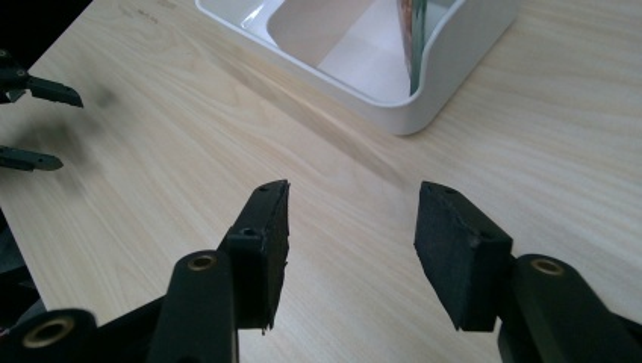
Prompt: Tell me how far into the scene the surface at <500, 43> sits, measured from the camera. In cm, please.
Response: 22.3

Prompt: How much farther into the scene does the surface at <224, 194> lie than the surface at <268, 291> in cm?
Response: 18.4

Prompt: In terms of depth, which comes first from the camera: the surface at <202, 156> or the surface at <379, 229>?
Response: surface at <379, 229>

